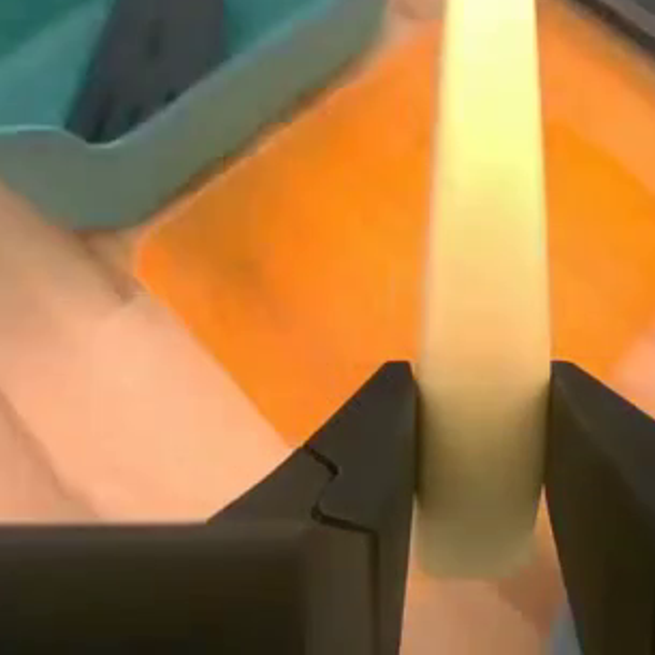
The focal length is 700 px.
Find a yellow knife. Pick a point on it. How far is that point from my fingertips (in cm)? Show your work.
Where the fingertips would meet: pixel (491, 391), depth ≈ 10.9 cm
Yellow knife: pixel (486, 205), depth ≈ 10.5 cm
Forward = object depth - fingertip depth = 10.5 - 10.9 = -0.4 cm
Right of the fingertips ≈ -0.1 cm
Down from the fingertips ≈ -2.9 cm
Distance = √(forward² + right² + down²) = √((-0.4)² + (-0.1)² + (-2.9)²) = 2.9 cm
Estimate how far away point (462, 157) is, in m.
0.109
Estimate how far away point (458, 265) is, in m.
0.101
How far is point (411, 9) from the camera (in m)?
0.433
